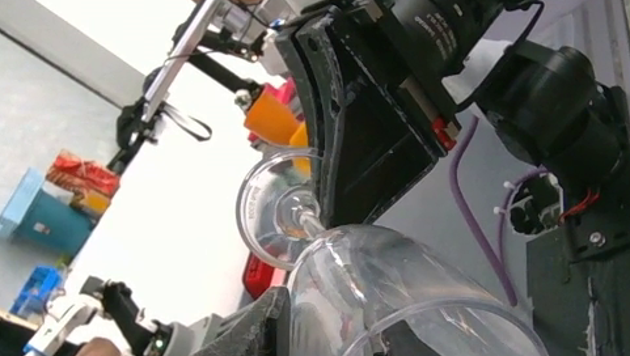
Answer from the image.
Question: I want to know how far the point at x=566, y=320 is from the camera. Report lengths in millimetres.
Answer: 451 mm

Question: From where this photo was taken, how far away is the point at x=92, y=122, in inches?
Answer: 129.1 in

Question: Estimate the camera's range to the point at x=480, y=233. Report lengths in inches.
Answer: 23.5 in

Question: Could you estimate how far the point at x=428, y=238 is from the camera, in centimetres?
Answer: 68.7 cm

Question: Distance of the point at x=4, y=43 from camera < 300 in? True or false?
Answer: true

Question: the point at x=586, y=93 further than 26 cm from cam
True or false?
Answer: true

